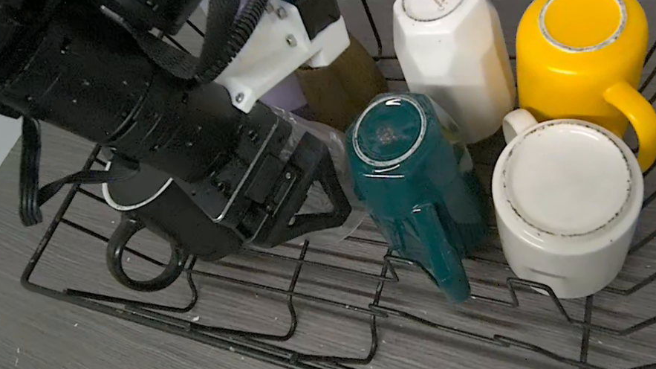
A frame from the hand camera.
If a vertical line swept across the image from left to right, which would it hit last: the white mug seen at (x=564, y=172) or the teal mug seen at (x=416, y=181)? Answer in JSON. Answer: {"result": "the white mug"}
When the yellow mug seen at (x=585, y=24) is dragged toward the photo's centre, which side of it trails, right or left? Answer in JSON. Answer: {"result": "right"}
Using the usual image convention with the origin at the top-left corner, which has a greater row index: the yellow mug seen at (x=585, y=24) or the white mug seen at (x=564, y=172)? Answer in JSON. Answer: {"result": "the white mug"}
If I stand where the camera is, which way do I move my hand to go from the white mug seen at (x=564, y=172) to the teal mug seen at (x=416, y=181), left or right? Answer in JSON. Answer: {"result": "left"}
